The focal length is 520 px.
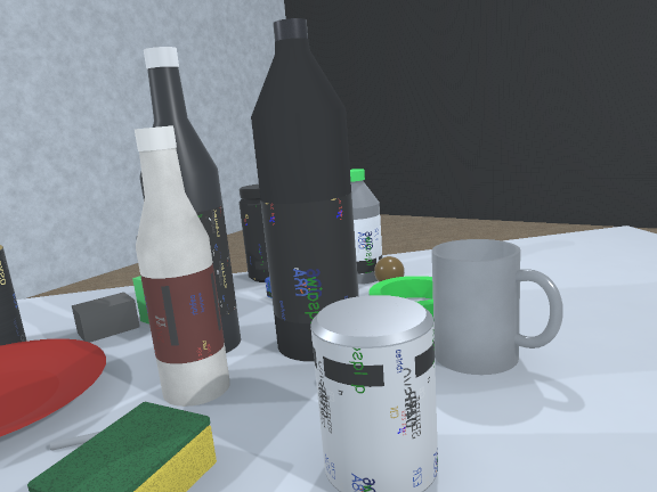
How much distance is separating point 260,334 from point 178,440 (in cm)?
24.9

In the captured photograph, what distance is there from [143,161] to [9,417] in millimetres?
249

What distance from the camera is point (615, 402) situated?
398mm

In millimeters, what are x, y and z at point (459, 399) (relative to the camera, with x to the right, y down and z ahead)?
(105, 123, 418)

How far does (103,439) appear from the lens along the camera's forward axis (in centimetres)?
33.5

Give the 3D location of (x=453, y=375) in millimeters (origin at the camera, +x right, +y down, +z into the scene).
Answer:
(109, 113, 455)

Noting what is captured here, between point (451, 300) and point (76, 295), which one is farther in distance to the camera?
point (76, 295)

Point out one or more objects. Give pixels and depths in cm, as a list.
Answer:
- can (376,396): 28.9 cm
- bottle (178,279): 41.2 cm

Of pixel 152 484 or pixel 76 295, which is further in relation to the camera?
pixel 76 295

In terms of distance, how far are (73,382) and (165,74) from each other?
0.297m

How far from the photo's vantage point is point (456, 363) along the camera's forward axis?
0.459 metres

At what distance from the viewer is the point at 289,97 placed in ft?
1.465

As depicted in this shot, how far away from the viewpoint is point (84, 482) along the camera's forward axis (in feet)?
0.965

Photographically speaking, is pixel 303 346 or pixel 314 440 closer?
pixel 314 440

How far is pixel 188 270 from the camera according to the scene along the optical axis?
1.358ft

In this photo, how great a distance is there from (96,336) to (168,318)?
0.227 m

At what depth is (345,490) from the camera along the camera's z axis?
1.034 feet

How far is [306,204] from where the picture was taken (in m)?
0.462
